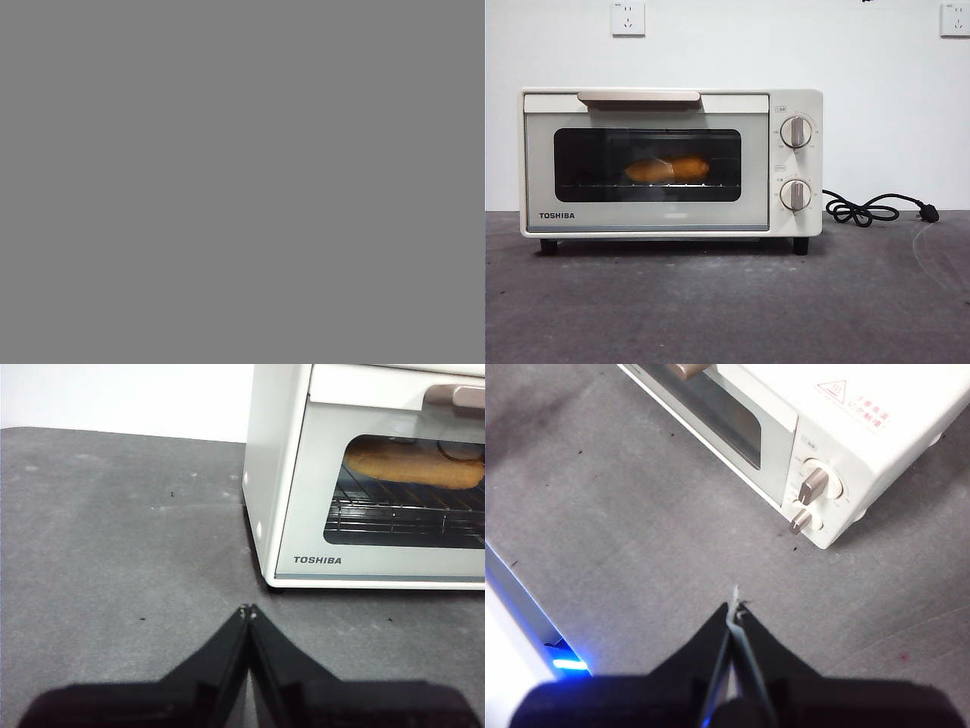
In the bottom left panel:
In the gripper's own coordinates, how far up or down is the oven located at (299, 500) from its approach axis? up 1.4 centimetres
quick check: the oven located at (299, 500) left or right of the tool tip right
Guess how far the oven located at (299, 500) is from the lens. 25.1 centimetres
